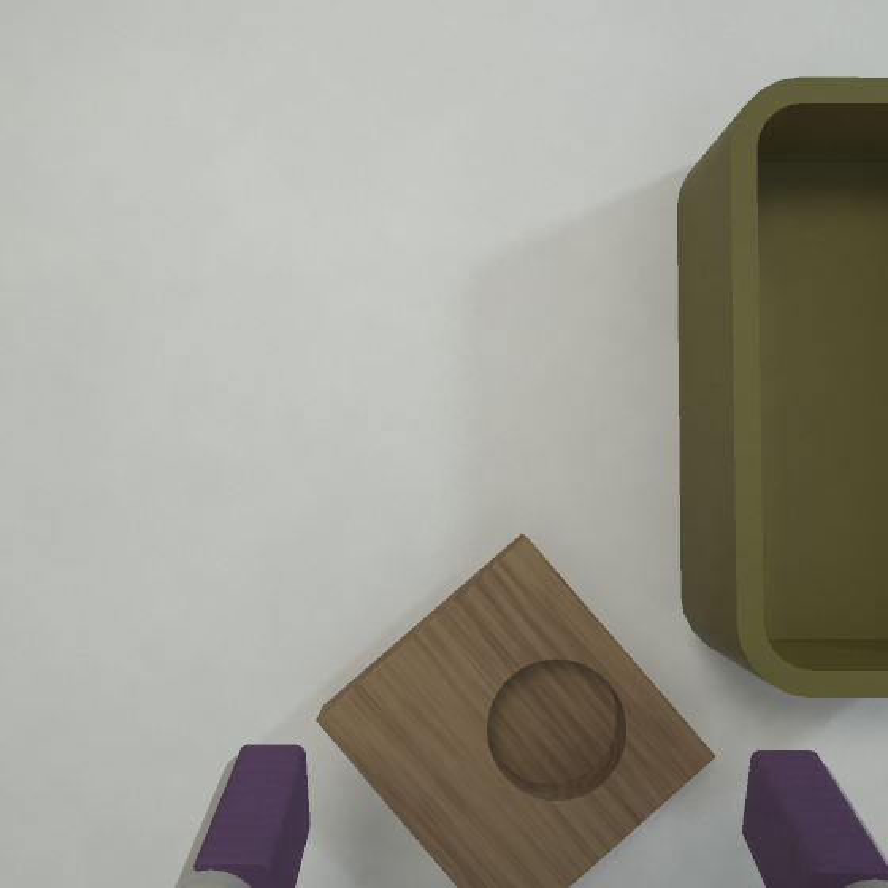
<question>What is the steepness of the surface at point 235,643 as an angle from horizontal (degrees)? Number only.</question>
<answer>0</answer>
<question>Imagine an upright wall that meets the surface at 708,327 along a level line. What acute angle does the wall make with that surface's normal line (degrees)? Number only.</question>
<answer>90</answer>
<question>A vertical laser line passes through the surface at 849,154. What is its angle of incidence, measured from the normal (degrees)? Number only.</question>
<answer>89</answer>
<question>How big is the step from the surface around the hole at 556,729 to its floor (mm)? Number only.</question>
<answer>10</answer>
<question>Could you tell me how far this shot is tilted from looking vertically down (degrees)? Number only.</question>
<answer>2</answer>
